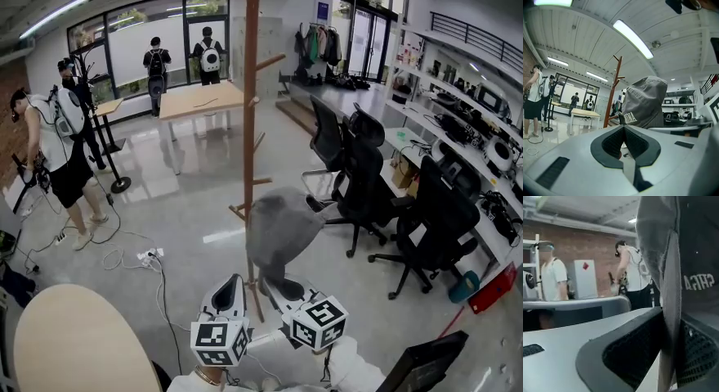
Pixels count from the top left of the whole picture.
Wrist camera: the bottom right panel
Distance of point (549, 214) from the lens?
I'd estimate 2860 mm.

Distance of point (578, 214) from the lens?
I'd estimate 3415 mm.

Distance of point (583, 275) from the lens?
I'd estimate 3386 mm.

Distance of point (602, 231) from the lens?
I'd estimate 3957 mm.

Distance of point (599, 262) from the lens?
I'd estimate 4241 mm.

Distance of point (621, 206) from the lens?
I'd estimate 3088 mm.

